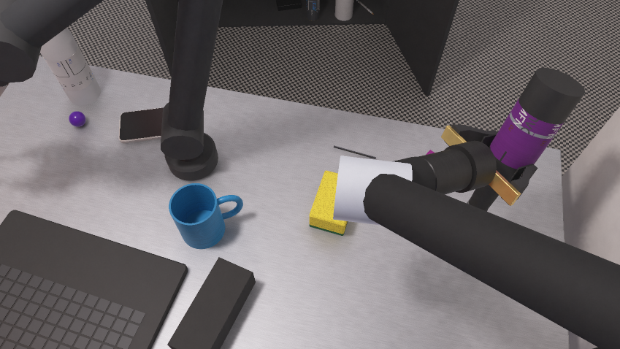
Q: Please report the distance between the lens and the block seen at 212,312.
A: Approximately 0.690 m.
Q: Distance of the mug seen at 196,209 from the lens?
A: Approximately 0.812 m.
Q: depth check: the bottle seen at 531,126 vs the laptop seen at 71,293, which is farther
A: The laptop.
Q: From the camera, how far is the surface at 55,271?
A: Approximately 0.755 m.
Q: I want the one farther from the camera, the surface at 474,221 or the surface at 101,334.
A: The surface at 101,334.
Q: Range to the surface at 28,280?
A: Approximately 0.747 m.
